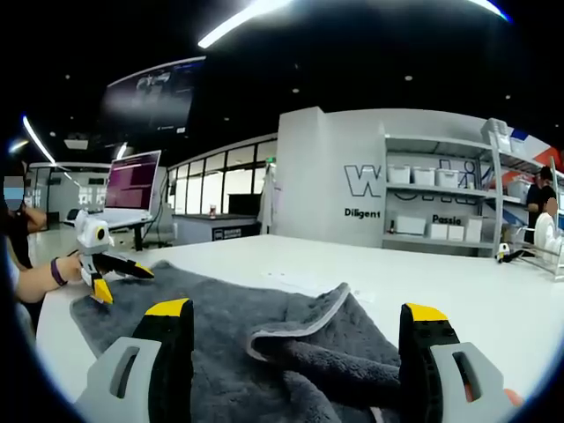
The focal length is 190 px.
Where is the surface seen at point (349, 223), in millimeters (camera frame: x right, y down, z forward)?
(822, 39, 2641)

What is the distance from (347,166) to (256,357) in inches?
109.43

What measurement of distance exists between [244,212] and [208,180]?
1.96 metres

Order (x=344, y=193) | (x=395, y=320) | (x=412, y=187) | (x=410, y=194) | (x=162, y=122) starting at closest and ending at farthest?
(x=395, y=320), (x=162, y=122), (x=412, y=187), (x=410, y=194), (x=344, y=193)

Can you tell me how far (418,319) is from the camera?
72mm

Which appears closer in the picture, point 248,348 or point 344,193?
point 248,348

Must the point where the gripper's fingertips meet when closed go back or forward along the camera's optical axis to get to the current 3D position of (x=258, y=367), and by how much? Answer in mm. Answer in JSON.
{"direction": "forward", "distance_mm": 29}

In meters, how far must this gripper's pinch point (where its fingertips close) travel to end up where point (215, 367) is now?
0.14

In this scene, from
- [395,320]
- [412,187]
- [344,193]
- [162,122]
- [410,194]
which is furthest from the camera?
[344,193]

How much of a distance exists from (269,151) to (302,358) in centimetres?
422.9

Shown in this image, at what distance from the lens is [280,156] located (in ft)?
9.60

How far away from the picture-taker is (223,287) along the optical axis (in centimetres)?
36.7

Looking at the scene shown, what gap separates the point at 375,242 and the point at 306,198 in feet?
3.96

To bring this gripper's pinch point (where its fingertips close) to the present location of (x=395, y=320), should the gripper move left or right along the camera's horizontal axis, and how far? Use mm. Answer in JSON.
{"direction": "right", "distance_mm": 167}

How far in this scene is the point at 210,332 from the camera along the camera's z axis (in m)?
0.21

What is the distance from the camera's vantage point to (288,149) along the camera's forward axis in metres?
2.85

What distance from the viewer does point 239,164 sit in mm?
4427

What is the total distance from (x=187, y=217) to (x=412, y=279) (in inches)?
107.57

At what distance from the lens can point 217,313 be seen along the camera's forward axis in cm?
26.2

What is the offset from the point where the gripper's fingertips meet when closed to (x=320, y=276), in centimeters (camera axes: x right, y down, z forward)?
(6.4, 9.8, 37.0)

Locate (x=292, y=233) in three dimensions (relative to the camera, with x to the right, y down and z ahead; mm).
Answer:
(-12, 203, 2862)

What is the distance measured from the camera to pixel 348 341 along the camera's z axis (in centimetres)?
20.7

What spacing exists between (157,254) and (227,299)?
0.43m

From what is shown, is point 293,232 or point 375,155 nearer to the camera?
point 375,155

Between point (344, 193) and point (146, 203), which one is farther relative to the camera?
point (344, 193)

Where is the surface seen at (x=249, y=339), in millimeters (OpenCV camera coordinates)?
(-42, 115, 151)

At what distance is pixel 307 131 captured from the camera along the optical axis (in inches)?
105.70
